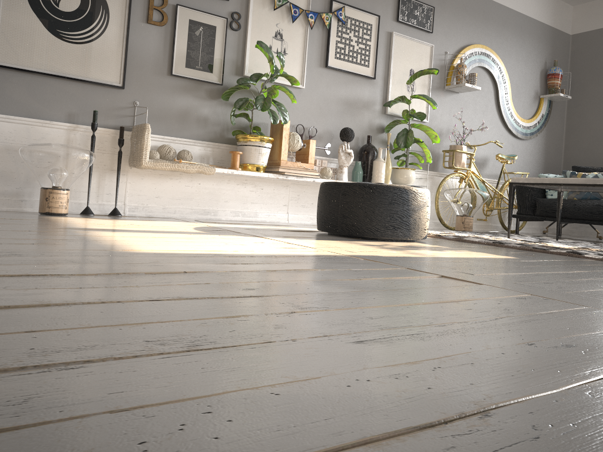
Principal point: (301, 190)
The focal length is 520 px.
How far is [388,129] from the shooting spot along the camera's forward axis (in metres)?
4.99

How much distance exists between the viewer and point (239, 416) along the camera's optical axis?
20.3 inches

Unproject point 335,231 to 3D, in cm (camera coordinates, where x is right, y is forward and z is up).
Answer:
(21, 318, -25)

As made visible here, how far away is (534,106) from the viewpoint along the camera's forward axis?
21.1 ft

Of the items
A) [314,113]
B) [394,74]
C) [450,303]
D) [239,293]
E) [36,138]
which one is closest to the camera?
[239,293]

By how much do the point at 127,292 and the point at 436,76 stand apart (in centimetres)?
491

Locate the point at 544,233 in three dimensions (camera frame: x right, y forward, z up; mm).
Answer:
(3014, 6464, -540)

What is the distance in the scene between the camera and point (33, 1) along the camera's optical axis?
331cm

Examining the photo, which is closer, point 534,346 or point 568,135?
point 534,346

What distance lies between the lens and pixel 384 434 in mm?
501

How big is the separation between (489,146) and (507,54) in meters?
1.13

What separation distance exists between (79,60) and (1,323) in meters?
3.07

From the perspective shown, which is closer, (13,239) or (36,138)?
(13,239)

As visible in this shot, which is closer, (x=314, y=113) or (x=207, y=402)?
(x=207, y=402)

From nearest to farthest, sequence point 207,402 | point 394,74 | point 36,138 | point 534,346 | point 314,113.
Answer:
point 207,402
point 534,346
point 36,138
point 314,113
point 394,74

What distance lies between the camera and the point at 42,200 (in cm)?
313

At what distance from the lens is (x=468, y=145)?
5.58 metres

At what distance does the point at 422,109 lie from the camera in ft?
17.4

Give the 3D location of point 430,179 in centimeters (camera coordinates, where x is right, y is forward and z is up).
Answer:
(134, 543, 12)

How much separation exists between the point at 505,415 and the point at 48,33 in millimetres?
3584

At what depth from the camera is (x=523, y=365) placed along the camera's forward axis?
76 centimetres

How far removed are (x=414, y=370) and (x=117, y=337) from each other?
1.39ft

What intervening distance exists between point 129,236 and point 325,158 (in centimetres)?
262
